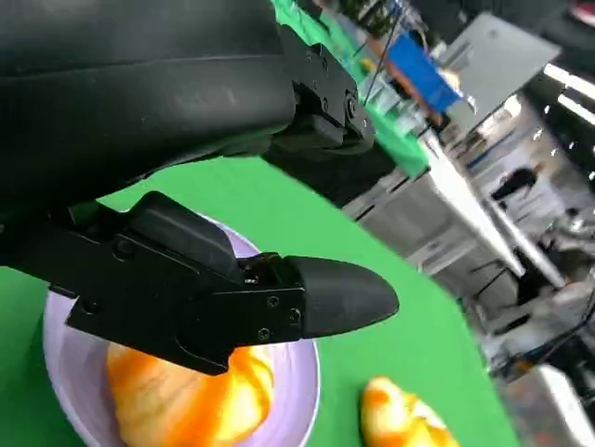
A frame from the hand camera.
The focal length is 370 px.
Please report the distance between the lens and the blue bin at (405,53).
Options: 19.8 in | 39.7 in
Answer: 39.7 in
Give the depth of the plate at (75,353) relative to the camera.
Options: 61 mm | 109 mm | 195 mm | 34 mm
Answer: 195 mm
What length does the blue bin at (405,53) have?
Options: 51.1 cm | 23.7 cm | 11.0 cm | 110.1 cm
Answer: 23.7 cm
